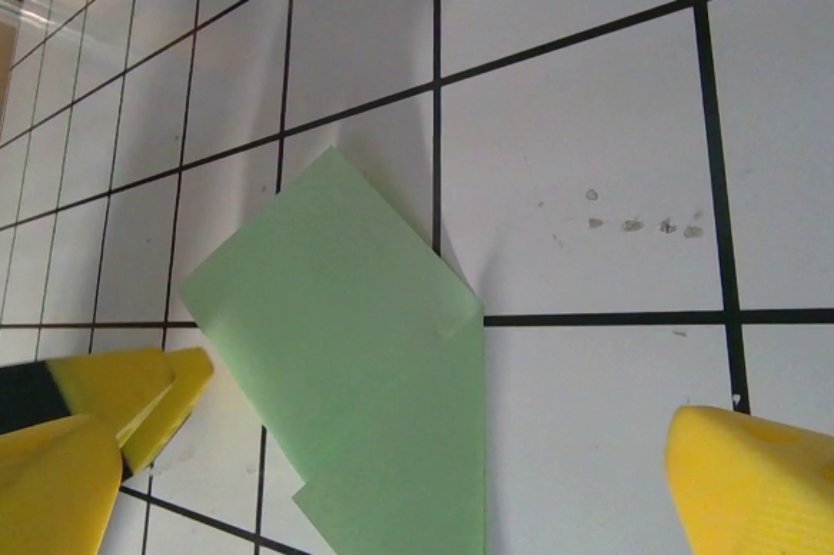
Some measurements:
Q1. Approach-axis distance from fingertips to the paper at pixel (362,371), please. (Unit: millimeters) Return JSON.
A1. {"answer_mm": 109}

